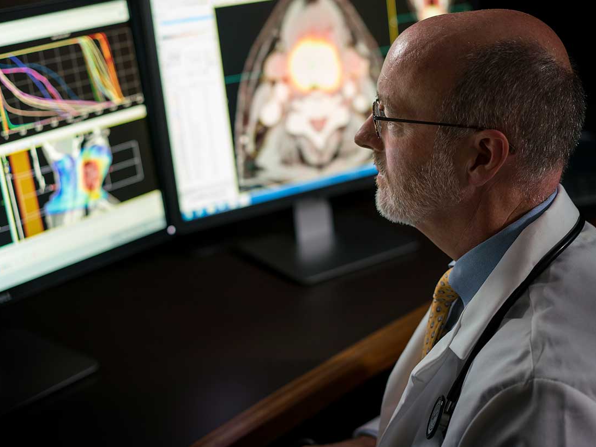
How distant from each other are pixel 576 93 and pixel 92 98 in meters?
0.76

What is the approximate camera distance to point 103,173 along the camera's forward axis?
1.31 metres

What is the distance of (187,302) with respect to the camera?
1.44 meters

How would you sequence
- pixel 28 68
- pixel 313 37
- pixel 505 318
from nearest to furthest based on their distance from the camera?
pixel 505 318
pixel 28 68
pixel 313 37

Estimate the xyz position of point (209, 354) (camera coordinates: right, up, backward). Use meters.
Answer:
(-0.15, -0.22, -1.28)

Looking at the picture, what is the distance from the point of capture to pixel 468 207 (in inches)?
40.2

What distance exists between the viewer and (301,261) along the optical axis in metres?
1.54

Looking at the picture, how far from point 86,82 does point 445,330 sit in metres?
0.69

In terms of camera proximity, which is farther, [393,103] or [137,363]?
[137,363]

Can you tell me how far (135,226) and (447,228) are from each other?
0.58 m

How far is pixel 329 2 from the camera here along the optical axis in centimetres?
147

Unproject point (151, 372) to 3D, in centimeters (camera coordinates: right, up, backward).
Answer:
(-23, -24, -124)

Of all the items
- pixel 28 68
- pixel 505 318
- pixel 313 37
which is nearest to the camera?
pixel 505 318

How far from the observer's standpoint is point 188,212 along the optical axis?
57.2 inches

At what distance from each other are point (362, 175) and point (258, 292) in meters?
0.35

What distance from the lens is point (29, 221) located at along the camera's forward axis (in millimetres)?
1233

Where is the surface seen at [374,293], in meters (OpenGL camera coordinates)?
(0.14, -0.13, -1.43)

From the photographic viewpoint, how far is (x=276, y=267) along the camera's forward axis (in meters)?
1.52

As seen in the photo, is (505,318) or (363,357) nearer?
(505,318)

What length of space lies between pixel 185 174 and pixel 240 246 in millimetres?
253

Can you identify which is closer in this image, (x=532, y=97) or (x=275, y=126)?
(x=532, y=97)

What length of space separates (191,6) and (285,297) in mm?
548

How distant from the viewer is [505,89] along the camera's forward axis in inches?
36.5
